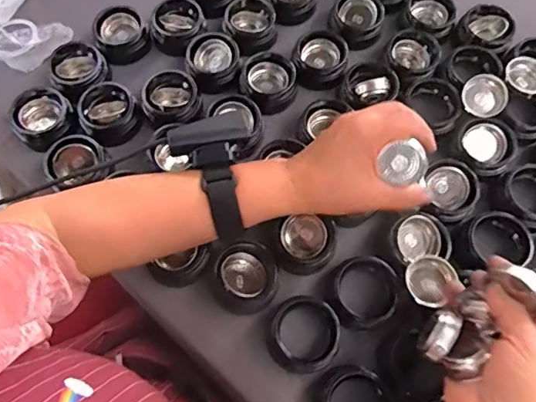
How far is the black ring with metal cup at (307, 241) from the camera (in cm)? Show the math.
Opposite edges: (271, 244), (335, 244)
Real span ≈ 6.3 cm
Apparent span = 335 − 271 = 64 px
Focal length ≈ 490 px
Depth = focal length × real span ÷ apparent span = 490 × 6.3 ÷ 64 = 48.2 cm
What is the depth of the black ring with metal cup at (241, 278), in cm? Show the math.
Opposite edges: (245, 241), (245, 314)
Real span ≈ 6.9 cm
Apparent span = 314 − 241 = 73 px
Depth = focal length × real span ÷ apparent span = 490 × 6.9 ÷ 73 = 46.3 cm
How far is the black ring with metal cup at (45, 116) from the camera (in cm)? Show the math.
Opposite edges: (41, 87), (41, 152)
Real span ≈ 7.2 cm
Apparent span = 152 − 87 = 65 px
Depth = focal length × real span ÷ apparent span = 490 × 7.2 ÷ 65 = 54.3 cm
